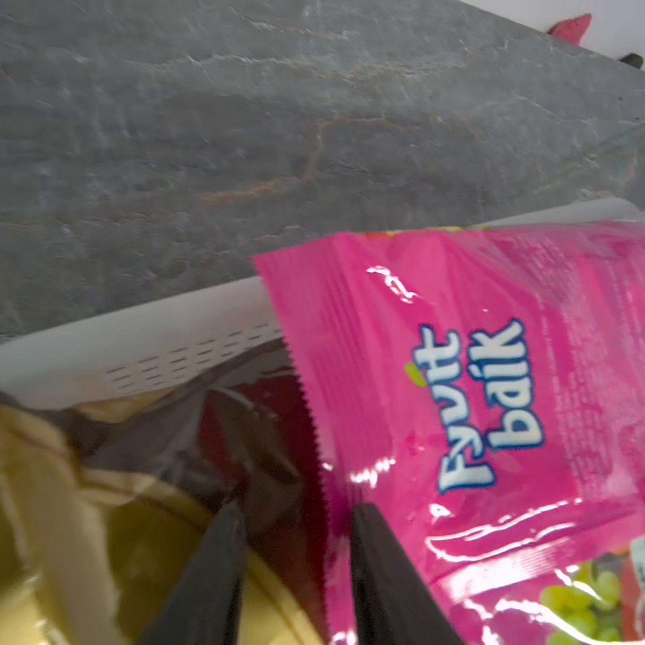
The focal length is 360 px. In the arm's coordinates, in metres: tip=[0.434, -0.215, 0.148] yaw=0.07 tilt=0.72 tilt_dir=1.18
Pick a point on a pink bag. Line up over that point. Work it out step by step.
Pink bag: pixel (508, 361)
Where the gripper would land: (212, 443)
Offset right in the picture ≈ 0.075 m
Offset up in the picture ≈ 0.040 m
Picture right, in the arm's axes = (cos(yaw), sin(yaw)) = (cos(0.07), sin(0.07)) = (0.998, 0.070)
Picture up, in the arm's axes = (-sin(yaw), cos(yaw)) = (-0.070, 0.998)
Move = offset right · picture right + offset up · picture up = 0.075 · (0.998, 0.070) + 0.040 · (-0.070, 0.998) = (0.072, 0.045) m
Target = tip + move = (0.434, -0.215) + (0.072, 0.045) = (0.506, -0.170) m
Length of the move = √(0.072² + 0.045²) = 0.085 m
Lined up before the move (within 0.02 m)? 0.085 ≥ 0.02, so no
